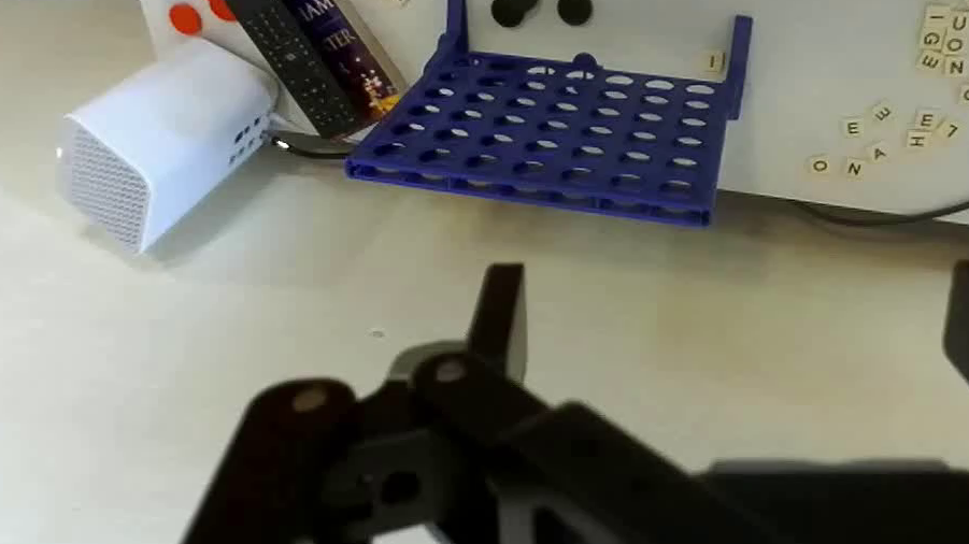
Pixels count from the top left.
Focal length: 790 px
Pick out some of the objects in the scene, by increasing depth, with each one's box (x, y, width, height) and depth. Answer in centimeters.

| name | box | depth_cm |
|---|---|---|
| white projector | [57, 39, 219, 214] | 67.1 |
| red round disc | [169, 3, 33, 32] | 80.9 |

